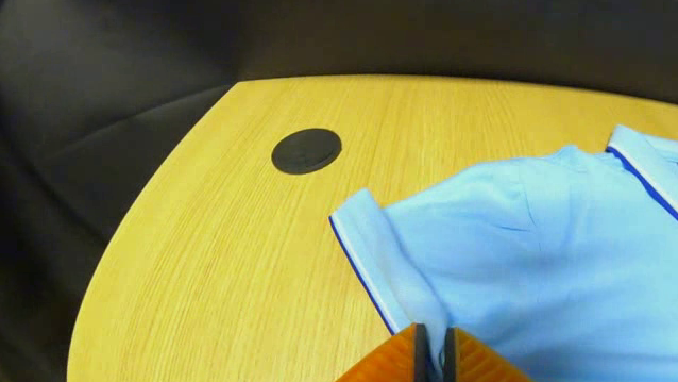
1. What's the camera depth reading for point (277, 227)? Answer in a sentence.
Point (277, 227) has a depth from the camera of 20.9cm.
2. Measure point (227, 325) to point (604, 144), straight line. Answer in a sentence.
The vector from point (227, 325) to point (604, 144) has a length of 31.4cm.
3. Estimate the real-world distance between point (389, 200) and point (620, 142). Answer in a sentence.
Between point (389, 200) and point (620, 142), the distance is 19.7cm.
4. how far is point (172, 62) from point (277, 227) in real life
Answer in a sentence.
Point (277, 227) and point (172, 62) sit about 27.7cm from each other.
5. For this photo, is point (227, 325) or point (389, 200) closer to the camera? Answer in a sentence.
Point (227, 325) and point (389, 200) differ in depth, and the closer of them is point (227, 325).
